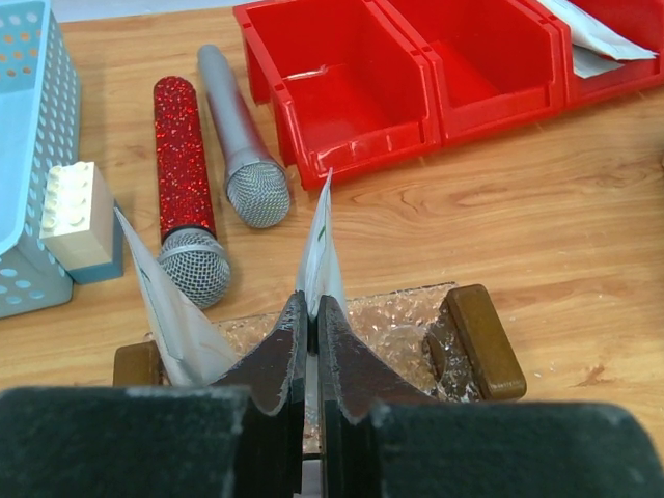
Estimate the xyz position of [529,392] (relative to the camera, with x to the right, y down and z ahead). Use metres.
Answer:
(0.124, 0.090, 0.283)

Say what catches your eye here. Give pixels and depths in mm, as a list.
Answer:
- small white toothpaste tube [324,244]: 147 mm
- red plastic bins [358,93]: 441 mm

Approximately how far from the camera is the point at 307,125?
41.8 centimetres

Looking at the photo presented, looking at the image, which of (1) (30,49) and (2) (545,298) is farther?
(1) (30,49)

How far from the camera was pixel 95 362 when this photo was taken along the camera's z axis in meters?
0.291

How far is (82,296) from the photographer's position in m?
0.318

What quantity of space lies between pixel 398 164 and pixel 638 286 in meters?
0.203

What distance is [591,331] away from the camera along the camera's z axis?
1.008ft

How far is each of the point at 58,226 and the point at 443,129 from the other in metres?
0.289

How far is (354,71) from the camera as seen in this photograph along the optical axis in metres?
0.456

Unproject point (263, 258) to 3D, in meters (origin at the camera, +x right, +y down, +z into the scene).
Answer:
(-0.052, 0.007, 0.338)

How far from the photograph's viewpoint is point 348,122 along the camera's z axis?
16.45 inches

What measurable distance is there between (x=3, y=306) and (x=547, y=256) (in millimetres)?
387

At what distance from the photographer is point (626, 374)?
29.1 cm

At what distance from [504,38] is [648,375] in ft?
1.010

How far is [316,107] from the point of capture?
0.432 metres

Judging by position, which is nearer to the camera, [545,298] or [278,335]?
[278,335]

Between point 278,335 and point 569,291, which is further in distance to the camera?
point 569,291
